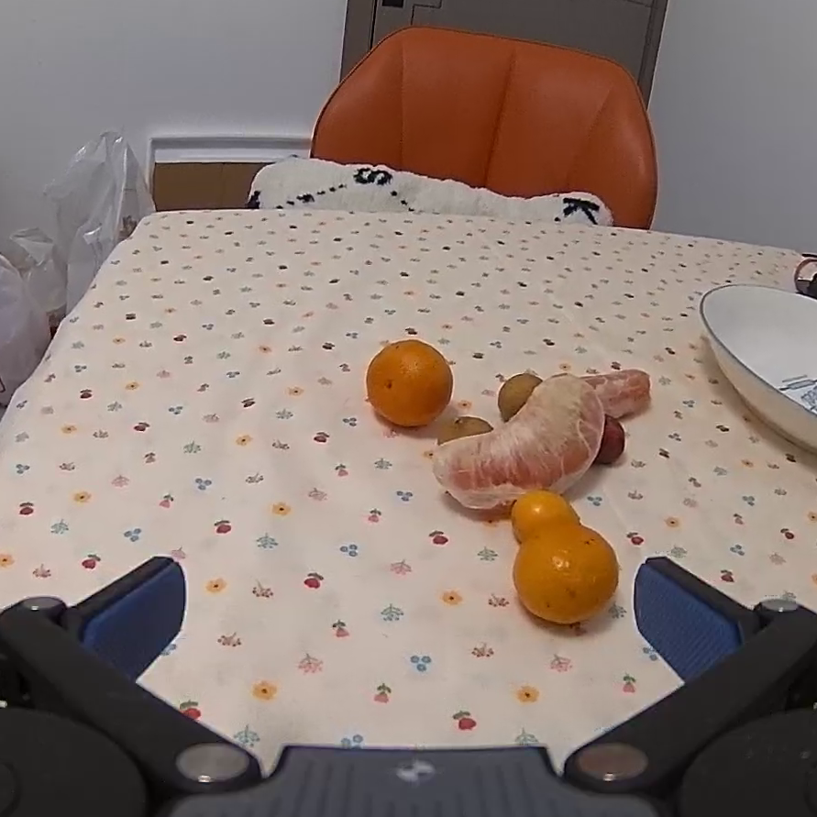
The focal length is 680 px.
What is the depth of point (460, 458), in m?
0.280
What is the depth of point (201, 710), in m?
0.197
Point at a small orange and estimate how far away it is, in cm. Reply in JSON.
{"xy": [544, 515], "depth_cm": 26.9}
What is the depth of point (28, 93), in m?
1.447
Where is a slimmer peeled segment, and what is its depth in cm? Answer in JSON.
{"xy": [622, 391], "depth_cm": 35.5}
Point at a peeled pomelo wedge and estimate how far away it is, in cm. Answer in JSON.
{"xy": [525, 449], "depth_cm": 29.1}
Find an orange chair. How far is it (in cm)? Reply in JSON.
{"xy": [487, 124], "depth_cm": 92.0}
